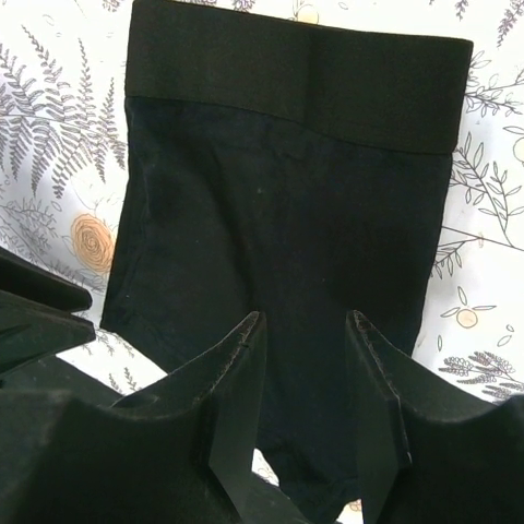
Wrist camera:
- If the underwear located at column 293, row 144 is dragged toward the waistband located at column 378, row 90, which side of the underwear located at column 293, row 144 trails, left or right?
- left
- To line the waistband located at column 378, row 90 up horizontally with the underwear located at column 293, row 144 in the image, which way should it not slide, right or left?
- right
